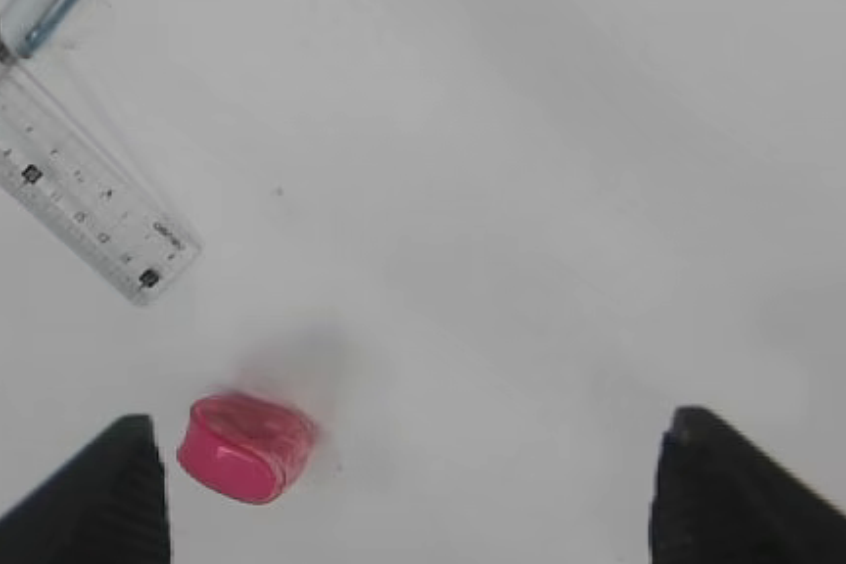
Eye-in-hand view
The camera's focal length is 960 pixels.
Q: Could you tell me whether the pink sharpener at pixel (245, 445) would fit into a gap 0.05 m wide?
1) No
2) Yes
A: 2
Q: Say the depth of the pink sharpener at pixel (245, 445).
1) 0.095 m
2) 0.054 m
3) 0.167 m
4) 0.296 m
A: 4
